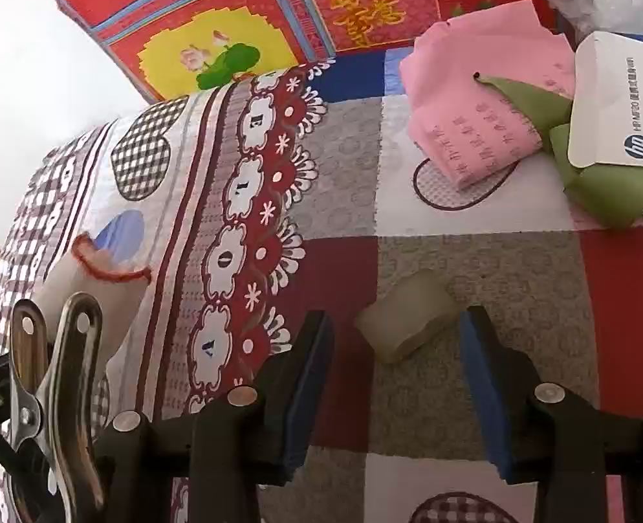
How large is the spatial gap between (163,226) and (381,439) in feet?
0.50

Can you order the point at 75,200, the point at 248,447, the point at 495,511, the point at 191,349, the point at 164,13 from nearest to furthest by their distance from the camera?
the point at 248,447 < the point at 495,511 < the point at 191,349 < the point at 164,13 < the point at 75,200

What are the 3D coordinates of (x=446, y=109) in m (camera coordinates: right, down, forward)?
(0.046, -0.057, 0.137)

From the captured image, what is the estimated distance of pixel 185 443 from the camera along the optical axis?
0.08 m

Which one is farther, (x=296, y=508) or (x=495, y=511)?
(x=296, y=508)

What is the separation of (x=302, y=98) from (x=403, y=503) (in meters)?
0.18

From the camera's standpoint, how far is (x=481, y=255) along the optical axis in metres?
0.13

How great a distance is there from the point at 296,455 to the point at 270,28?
0.692 feet

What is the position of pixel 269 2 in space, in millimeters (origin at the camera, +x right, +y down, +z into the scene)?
(-34, -136, 182)

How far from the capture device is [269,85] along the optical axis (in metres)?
0.21

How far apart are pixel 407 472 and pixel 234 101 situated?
202 mm

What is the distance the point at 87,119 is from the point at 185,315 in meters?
0.24

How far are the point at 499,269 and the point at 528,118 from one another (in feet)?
0.19

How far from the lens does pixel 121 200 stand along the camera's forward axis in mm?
233

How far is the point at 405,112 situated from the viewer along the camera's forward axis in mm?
171

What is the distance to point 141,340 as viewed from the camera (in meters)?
0.18

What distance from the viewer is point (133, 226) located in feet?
0.70

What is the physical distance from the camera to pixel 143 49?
21.7 centimetres

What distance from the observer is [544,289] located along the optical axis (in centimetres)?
11.6

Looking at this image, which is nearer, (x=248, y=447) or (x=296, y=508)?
(x=248, y=447)

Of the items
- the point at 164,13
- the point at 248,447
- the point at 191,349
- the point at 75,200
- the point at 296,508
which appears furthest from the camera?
the point at 75,200

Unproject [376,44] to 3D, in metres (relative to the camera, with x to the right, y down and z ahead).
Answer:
(0.027, -0.121, 0.199)

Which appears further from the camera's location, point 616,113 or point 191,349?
point 191,349
